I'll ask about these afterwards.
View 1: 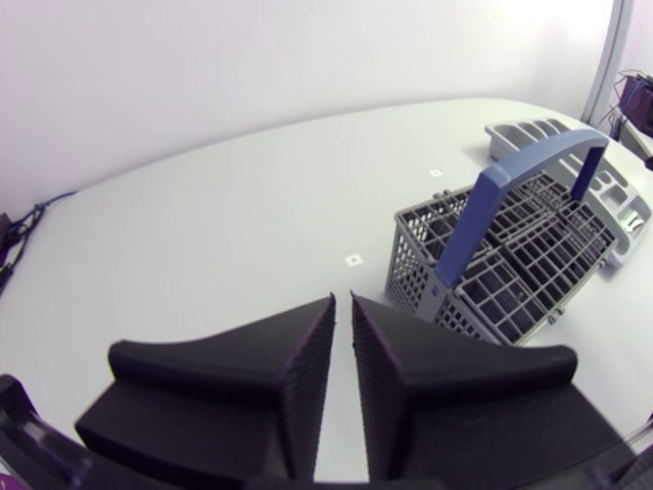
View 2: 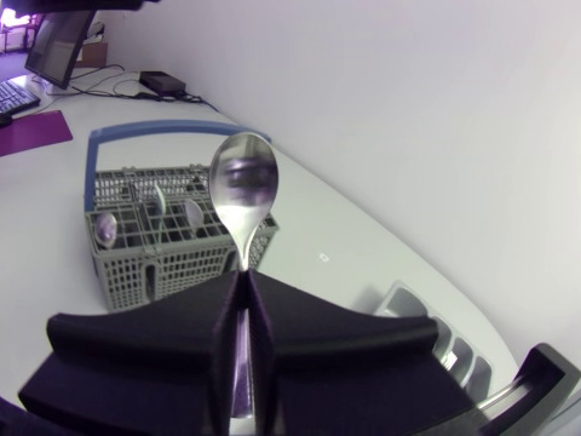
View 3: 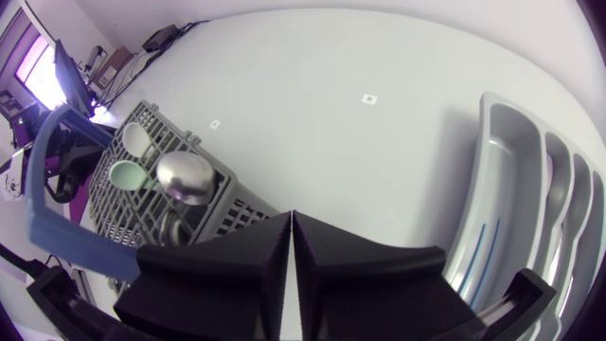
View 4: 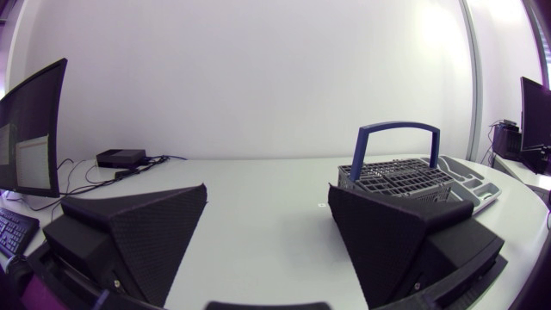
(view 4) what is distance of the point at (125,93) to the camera 72.8 centimetres.
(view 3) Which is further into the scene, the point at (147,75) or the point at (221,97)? The point at (147,75) lies farther out.
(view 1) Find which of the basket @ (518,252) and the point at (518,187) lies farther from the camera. Probably the point at (518,187).
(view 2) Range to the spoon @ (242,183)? Somewhere near 12.0 centimetres.
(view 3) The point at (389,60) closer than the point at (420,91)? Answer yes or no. no
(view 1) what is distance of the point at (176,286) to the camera Maybe 35.4 centimetres.
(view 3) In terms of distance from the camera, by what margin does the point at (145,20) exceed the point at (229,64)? 40.7 centimetres behind.
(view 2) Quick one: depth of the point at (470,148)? That's 52.3 centimetres.
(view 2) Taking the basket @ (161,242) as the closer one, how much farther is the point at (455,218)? Roughly 32.9 centimetres farther from the camera.
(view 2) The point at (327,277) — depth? Maybe 47.8 centimetres.
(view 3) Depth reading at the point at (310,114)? It's roughly 27.5 centimetres from the lens.
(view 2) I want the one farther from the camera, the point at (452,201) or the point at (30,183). The farther one is the point at (452,201).
